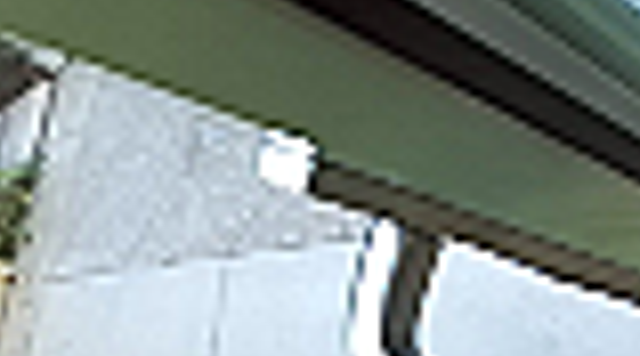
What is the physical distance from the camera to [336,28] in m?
0.149

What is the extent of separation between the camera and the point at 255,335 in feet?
6.140

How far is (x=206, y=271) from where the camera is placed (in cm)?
209.9

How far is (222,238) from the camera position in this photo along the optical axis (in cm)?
204.0

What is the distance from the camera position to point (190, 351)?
211.8 cm

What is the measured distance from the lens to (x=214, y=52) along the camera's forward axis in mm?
160
